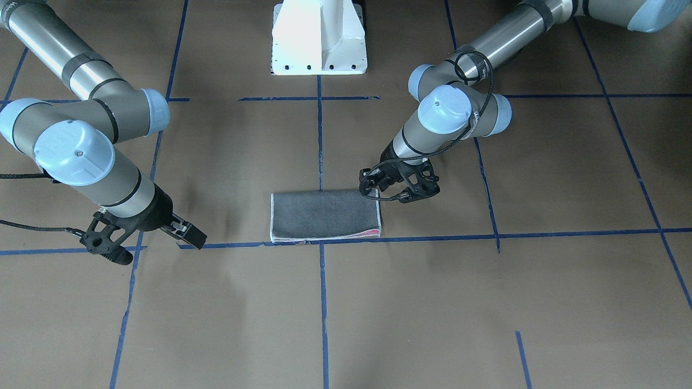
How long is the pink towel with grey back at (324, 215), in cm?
24.9
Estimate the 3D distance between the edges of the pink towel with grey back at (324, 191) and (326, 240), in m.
0.11
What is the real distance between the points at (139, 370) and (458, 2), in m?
1.29
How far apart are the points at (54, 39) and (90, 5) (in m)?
0.63
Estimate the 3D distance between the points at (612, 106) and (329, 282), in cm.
90.9
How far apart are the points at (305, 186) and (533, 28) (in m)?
0.59
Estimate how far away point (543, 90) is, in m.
1.04
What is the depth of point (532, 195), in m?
0.91
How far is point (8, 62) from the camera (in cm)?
99.2
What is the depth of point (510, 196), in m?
0.90
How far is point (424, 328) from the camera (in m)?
0.77
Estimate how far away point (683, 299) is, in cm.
81.3
